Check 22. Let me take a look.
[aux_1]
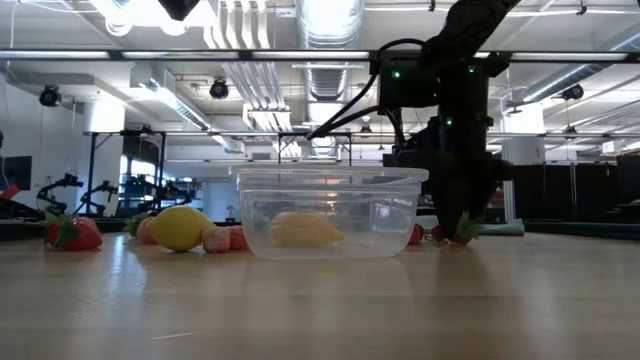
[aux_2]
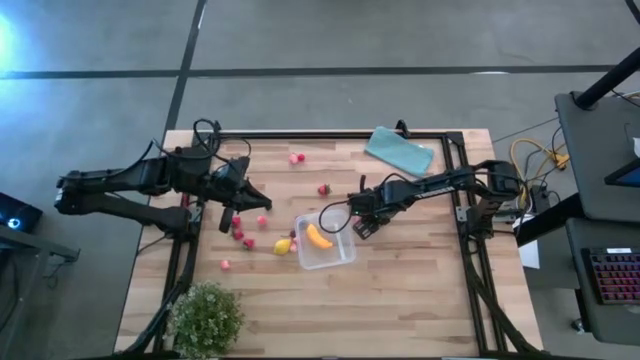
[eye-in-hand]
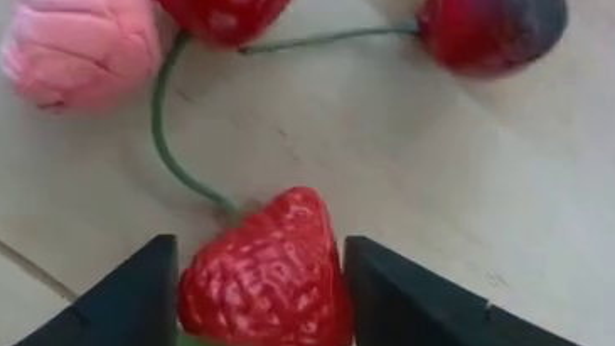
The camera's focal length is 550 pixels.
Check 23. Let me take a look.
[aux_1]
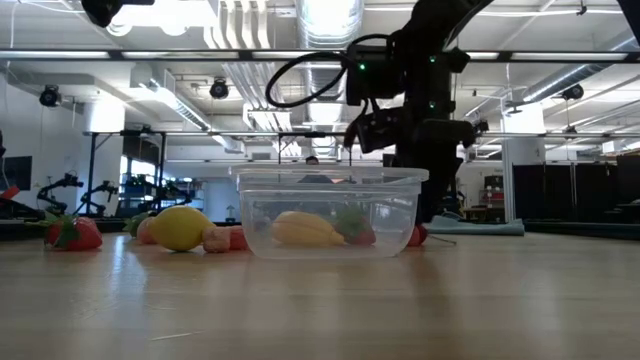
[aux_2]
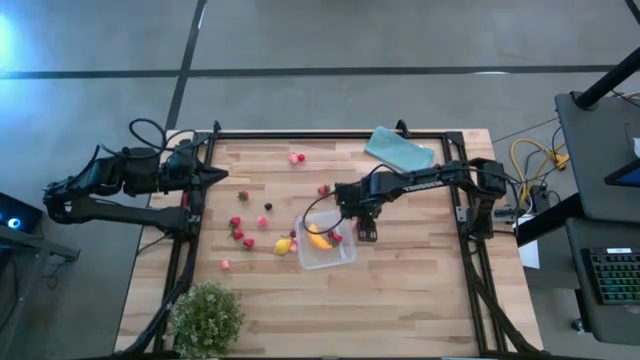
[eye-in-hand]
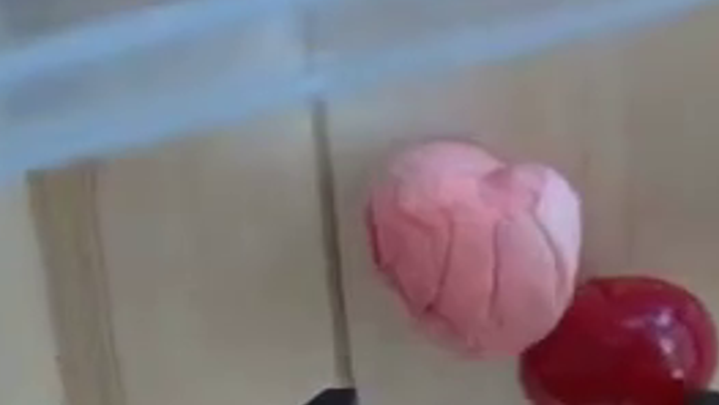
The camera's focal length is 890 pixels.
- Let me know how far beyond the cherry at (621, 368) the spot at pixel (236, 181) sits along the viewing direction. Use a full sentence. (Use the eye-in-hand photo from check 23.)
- The distance from the camera to the spot at pixel (236, 181) minus the distance to the cherry at (621, 368) comes out to 0.020m.
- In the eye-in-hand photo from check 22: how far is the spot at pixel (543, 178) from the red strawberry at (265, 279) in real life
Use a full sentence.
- The direct distance between the red strawberry at (265, 279) and the spot at pixel (543, 178) works out to 0.064m.
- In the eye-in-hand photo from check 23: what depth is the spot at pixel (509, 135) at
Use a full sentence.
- The spot at pixel (509, 135) lies at roughly 0.125m from the camera.
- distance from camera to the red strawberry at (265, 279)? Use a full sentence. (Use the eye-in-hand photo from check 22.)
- Relative to the camera, the red strawberry at (265, 279) sits at a depth of 0.097m.
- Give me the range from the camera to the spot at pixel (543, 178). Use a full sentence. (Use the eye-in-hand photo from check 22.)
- Looking through the camera, the spot at pixel (543, 178) is about 0.123m away.
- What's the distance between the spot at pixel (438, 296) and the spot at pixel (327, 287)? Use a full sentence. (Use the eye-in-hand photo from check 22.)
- In the real scene, the spot at pixel (438, 296) and the spot at pixel (327, 287) are separated by 0.023m, point to point.
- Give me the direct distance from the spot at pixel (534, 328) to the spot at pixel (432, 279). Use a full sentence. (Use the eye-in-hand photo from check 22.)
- The 3D distance between the spot at pixel (534, 328) and the spot at pixel (432, 279) comes to 0.018m.
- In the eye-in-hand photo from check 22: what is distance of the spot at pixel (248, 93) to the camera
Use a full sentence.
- The spot at pixel (248, 93) has a depth from the camera of 0.108m.
